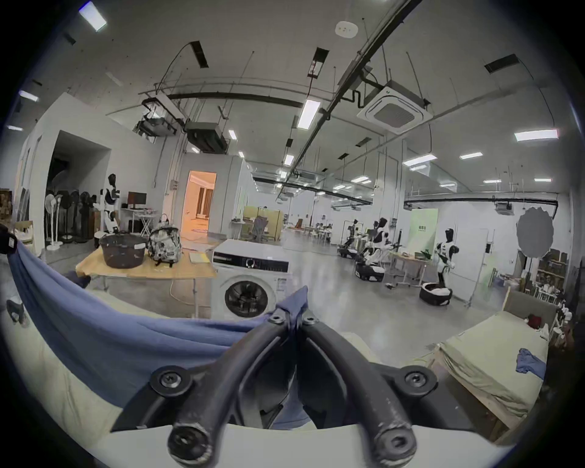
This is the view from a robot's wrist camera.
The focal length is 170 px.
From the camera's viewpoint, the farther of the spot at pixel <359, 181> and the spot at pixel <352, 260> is the spot at pixel <359, 181>.
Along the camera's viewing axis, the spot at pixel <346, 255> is 6.5 m out.
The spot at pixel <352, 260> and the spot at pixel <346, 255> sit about 0.5 m from each other.
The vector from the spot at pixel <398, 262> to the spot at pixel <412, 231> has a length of 1.3 m.
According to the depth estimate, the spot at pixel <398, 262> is 5.1 m from the camera.
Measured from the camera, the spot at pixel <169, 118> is 3.9 m away.
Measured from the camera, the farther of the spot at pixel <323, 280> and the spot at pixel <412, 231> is the spot at pixel <412, 231>.
